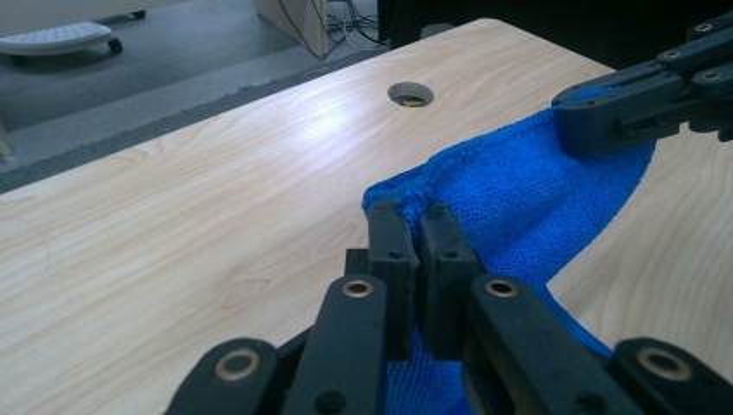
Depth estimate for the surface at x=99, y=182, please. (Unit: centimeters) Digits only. 29.5
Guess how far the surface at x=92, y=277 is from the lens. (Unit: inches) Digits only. 9.4
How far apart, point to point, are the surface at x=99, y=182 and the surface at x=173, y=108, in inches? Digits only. 46.9
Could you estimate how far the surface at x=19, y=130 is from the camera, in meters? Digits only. 1.210
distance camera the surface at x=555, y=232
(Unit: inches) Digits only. 5.6
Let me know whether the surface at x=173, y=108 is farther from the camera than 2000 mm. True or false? False
